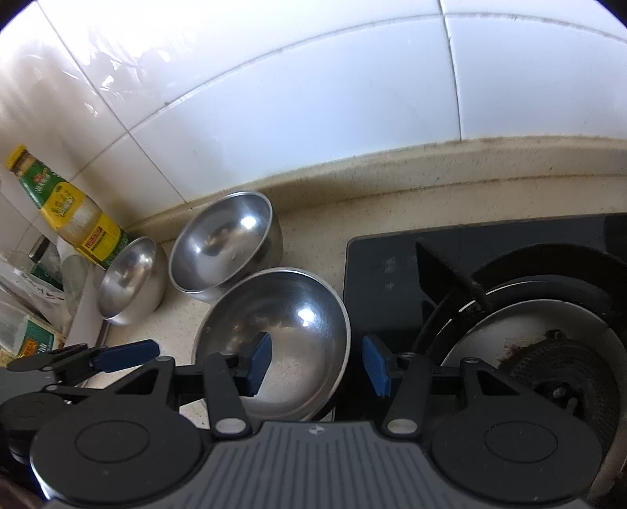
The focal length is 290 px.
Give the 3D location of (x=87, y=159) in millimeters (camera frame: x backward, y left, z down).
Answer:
(-278, 301, -148)

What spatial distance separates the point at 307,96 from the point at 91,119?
253 mm

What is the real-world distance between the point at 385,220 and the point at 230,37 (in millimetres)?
217

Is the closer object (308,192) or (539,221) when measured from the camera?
(539,221)

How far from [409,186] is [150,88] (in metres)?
0.28

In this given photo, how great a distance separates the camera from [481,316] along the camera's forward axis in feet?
0.56

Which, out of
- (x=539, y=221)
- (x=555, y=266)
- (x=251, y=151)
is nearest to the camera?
(x=555, y=266)

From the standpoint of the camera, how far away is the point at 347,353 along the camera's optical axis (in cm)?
15.4

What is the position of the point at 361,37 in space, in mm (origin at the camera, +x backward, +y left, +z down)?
(-169, -35, -179)

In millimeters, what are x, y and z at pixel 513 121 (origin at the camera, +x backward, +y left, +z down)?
(-201, -186, -141)

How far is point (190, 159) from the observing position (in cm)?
28.5

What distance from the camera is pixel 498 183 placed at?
243 millimetres

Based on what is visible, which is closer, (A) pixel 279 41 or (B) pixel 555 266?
(B) pixel 555 266

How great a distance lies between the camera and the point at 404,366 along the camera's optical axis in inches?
3.67

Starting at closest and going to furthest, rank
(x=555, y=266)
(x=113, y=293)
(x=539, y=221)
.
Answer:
(x=555, y=266) → (x=539, y=221) → (x=113, y=293)

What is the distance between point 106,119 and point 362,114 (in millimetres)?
277

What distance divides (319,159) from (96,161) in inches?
11.45

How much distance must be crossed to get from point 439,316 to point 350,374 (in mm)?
82

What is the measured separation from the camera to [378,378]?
0.323 ft

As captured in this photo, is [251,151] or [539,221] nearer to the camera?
[539,221]

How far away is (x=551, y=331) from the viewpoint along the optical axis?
0.469 ft

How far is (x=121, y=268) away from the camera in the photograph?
12.58 inches

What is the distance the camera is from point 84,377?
5.95 inches
